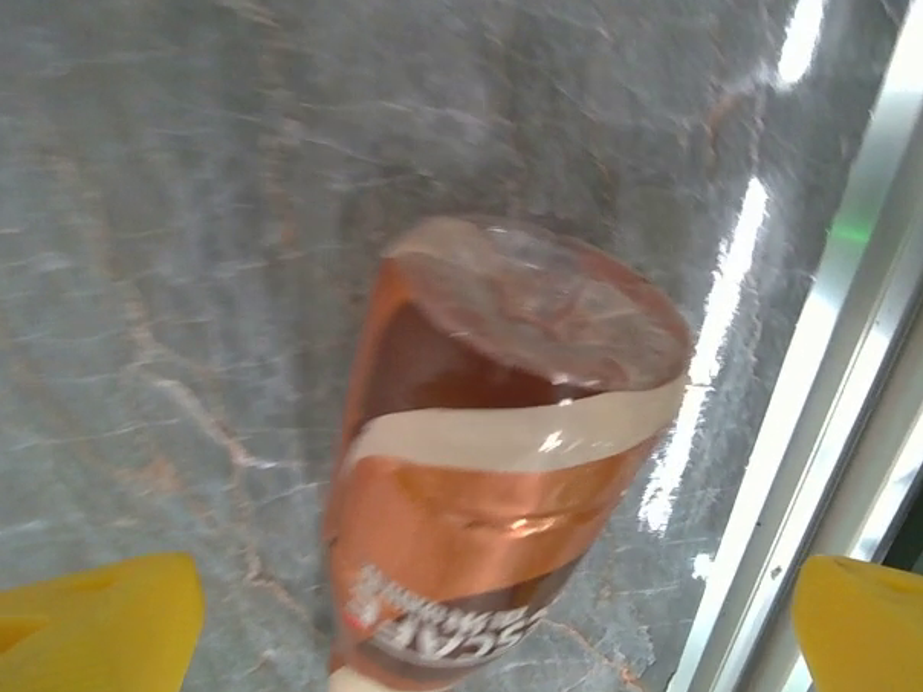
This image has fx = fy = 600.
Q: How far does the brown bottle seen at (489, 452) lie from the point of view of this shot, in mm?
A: 91 mm
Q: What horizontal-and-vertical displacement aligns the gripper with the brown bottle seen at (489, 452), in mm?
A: left 1 mm and up 19 mm
